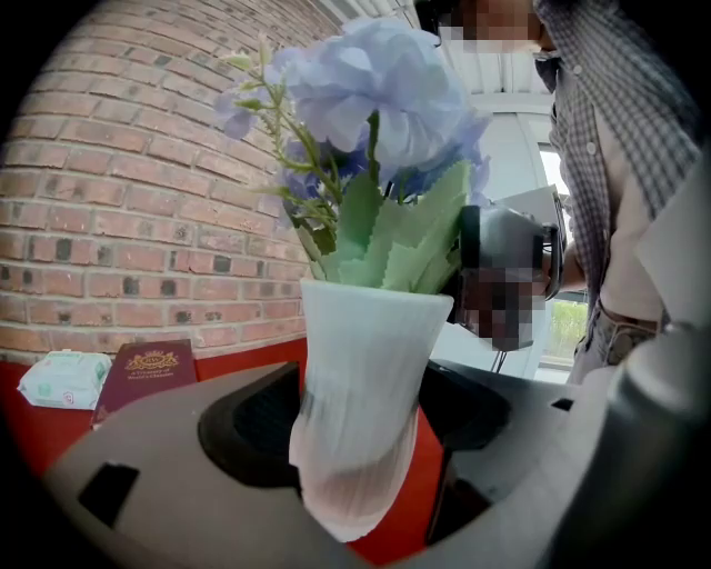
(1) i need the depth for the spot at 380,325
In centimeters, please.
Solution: 5.2 cm.
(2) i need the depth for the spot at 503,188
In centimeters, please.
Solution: 99.1 cm.
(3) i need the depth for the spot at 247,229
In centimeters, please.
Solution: 37.2 cm.
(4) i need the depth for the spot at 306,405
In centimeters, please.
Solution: 6.8 cm.
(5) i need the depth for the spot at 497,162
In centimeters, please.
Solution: 101.1 cm.
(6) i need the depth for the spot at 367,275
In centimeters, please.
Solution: 5.9 cm.
